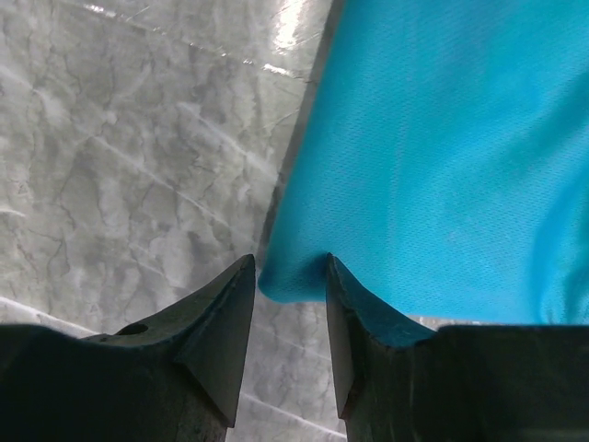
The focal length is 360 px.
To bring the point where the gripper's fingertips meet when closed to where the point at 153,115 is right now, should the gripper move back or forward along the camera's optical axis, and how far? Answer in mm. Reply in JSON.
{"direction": "back", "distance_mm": 18}

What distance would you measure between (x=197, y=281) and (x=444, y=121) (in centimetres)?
12.4

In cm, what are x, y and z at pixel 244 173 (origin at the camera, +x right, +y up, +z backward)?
(-2.3, 1.8, -14.6)

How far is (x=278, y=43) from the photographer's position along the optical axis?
0.428 ft

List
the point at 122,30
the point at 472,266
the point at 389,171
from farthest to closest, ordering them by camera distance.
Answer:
the point at 472,266 → the point at 389,171 → the point at 122,30

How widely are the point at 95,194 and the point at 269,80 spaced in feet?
0.260

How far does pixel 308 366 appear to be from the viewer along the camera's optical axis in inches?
7.59

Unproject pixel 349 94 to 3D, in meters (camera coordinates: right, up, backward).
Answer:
(0.018, 0.046, -0.134)

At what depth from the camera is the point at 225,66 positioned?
0.130 meters

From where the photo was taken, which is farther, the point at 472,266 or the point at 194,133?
the point at 472,266

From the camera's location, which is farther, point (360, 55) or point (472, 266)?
point (472, 266)

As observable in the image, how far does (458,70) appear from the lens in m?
0.136

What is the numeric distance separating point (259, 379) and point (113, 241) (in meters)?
0.102

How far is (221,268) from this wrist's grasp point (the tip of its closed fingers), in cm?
3.2

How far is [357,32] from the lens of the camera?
0.417ft

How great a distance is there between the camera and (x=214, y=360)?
8.6 cm

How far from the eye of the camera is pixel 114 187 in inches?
5.43

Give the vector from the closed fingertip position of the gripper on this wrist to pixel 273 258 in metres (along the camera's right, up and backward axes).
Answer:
(-0.007, 0.002, -0.007)

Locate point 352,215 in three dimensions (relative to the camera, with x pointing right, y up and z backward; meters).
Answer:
(0.021, 0.002, -0.151)

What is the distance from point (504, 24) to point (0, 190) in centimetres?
19.4

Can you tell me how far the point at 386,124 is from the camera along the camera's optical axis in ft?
0.459

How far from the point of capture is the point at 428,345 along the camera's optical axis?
39 mm

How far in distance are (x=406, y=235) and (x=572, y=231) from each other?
0.273ft

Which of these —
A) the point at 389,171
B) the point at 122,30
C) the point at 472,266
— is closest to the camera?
the point at 122,30

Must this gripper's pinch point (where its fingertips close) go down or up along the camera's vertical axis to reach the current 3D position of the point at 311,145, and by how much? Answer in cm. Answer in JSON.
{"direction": "up", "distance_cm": 4.7}
